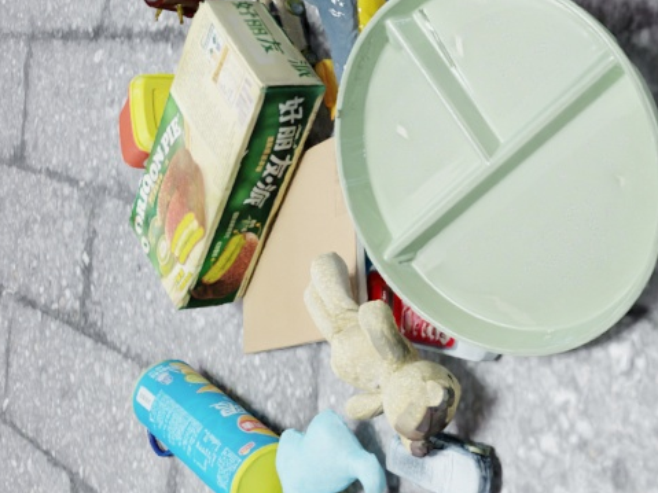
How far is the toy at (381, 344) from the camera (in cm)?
83.8
